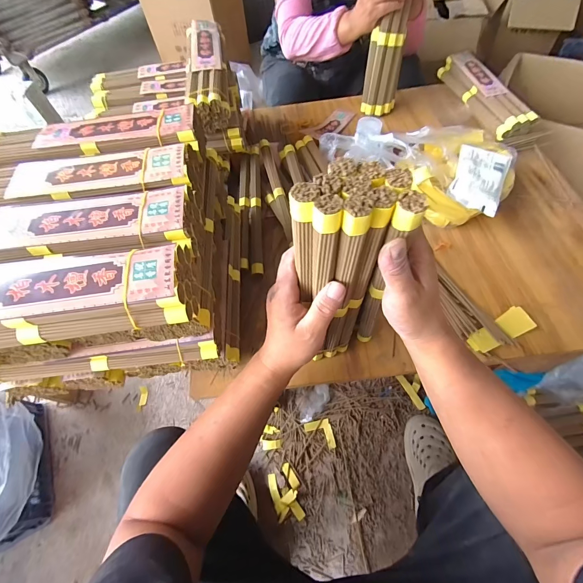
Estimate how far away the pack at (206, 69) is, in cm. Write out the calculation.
Edges: (201, 20), (211, 133)
Real size ≈ 23.0 cm
Size in pixels = √((211 − 201)² + (133 − 20)²) = 113 px
Focal length ≈ 310 px
Distance = focal length × real size ÷ size in pixels = 310 × 23.0 ÷ 113 = 63.1 cm
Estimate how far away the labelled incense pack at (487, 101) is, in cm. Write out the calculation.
Edges: (446, 57), (525, 133)
Real size ≈ 27.1 cm
Size in pixels = √((525 − 446)² + (133 − 57)²) = 110 px
Distance = focal length × real size ÷ size in pixels = 310 × 27.1 ÷ 110 = 76.4 cm
